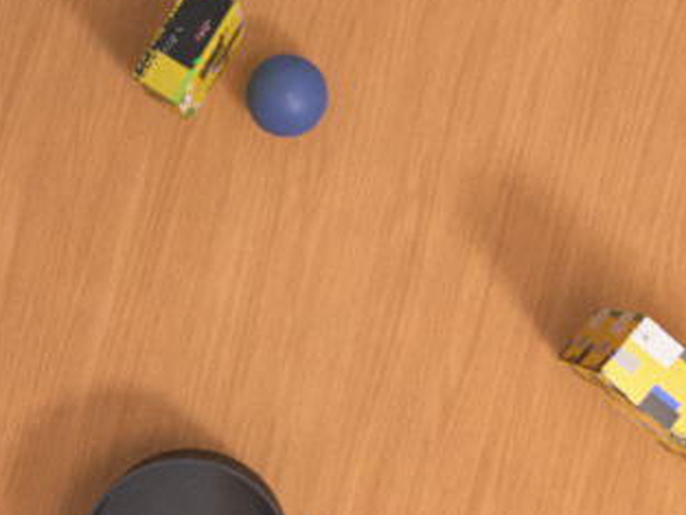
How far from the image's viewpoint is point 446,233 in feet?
4.916

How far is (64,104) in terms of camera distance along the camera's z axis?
4.876 feet

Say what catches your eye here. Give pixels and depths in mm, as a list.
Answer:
- box [191, 49]: 1313 mm
- ball [286, 95]: 1426 mm

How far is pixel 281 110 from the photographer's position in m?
1.430

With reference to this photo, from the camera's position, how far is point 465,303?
1499 mm

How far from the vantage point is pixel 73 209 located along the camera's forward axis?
1487 millimetres

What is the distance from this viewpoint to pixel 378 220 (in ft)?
4.909
